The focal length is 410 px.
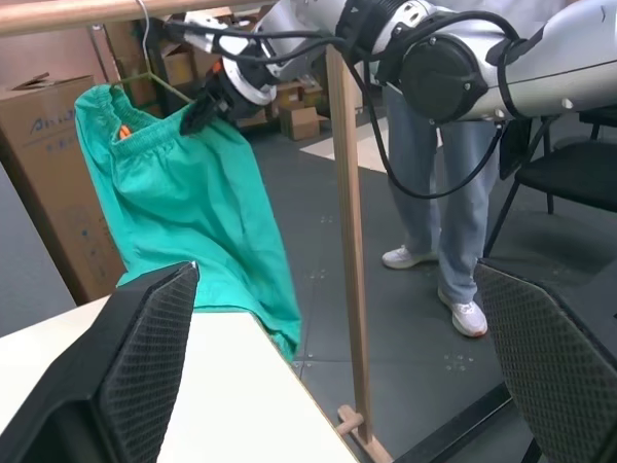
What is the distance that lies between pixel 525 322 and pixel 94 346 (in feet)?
0.27

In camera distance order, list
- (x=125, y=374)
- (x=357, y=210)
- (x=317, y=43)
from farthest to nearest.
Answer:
1. (x=357, y=210)
2. (x=317, y=43)
3. (x=125, y=374)

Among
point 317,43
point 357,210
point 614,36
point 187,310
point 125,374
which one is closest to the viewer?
point 125,374

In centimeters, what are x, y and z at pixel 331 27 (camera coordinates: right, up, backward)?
(2.0, 17.4, -34.6)

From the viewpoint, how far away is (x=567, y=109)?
280 millimetres

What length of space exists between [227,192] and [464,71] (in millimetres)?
272

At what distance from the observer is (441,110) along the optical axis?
316 mm

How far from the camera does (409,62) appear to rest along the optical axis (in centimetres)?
31.6

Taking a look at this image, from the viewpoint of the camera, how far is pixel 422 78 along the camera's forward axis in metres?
0.32

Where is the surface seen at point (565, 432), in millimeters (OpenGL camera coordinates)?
(44, -35, -69)

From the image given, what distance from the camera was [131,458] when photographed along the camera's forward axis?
0.06 meters

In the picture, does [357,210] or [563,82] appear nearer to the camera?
[563,82]

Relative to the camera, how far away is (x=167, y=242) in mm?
482

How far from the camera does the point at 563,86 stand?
0.27 meters

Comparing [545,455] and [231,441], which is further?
[231,441]

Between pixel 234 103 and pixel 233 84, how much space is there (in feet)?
0.07

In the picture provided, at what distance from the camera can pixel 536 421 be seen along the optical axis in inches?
3.08

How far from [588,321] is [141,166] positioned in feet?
1.53

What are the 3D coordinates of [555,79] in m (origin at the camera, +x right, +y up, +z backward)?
(0.165, 0.101, -0.270)

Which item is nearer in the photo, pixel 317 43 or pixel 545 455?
pixel 545 455

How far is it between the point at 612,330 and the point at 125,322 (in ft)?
0.26

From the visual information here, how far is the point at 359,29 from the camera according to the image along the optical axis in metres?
0.33

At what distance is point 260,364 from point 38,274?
2.562 feet
